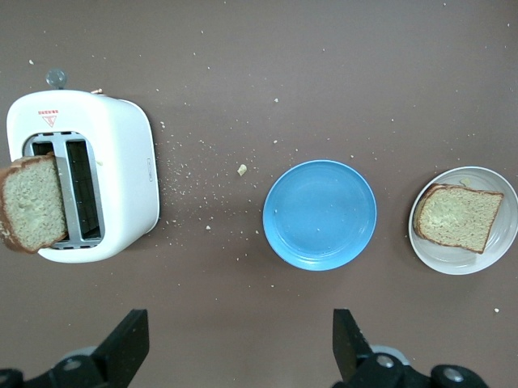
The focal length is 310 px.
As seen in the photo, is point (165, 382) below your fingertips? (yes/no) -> Yes
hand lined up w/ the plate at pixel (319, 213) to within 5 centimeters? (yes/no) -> No
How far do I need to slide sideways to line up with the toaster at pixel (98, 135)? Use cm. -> Left by 18.8 centimeters
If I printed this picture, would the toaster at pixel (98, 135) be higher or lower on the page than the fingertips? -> Higher
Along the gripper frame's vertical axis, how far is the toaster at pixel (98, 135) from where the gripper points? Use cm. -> Up by 11.9 centimeters
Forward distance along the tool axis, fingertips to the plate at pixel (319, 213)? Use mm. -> Approx. 397 millimeters
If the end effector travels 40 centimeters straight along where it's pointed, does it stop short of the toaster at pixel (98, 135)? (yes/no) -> No
